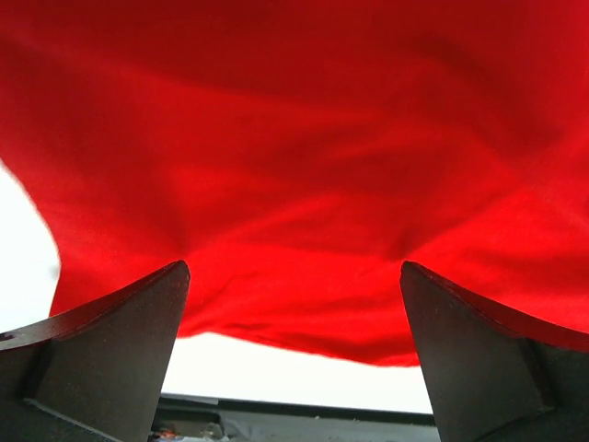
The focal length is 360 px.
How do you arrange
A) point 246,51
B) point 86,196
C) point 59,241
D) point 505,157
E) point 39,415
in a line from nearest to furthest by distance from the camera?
1. point 39,415
2. point 246,51
3. point 505,157
4. point 86,196
5. point 59,241

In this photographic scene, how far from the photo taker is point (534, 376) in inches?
2.59

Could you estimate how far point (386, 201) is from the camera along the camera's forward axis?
5.34 inches

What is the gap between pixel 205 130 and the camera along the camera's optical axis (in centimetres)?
11.7

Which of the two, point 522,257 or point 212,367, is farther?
point 212,367

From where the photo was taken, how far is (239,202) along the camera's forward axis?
0.140m

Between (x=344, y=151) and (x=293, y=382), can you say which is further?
(x=293, y=382)

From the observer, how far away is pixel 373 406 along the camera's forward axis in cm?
31.8

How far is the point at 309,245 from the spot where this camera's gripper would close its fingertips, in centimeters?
1.5

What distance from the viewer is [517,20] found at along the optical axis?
0.290 ft

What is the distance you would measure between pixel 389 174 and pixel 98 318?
0.323 ft

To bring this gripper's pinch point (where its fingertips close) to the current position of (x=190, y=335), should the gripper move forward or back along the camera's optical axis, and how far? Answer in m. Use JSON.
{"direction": "forward", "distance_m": 0.075}

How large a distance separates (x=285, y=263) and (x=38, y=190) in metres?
0.104

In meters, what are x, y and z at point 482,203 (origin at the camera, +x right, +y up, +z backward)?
(0.071, 0.009, -0.134)

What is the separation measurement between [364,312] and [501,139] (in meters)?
0.111

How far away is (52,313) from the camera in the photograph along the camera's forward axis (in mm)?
212

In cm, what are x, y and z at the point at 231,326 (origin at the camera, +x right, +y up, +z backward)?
(-3.6, -5.8, -21.5)

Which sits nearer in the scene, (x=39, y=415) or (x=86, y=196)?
(x=39, y=415)

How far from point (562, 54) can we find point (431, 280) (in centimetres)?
7.2

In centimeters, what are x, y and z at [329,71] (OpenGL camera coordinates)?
(1.0, 4.4, -10.1)

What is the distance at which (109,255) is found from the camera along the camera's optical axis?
0.170m

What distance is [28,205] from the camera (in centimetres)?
15.1

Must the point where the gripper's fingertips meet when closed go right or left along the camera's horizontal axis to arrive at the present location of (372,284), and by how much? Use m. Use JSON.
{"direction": "right", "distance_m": 0.040}

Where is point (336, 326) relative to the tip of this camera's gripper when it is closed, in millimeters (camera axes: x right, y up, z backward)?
(26, -38, -57)

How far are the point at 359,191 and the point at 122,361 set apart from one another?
92mm

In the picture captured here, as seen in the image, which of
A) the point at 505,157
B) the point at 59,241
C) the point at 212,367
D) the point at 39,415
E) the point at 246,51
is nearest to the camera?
the point at 39,415
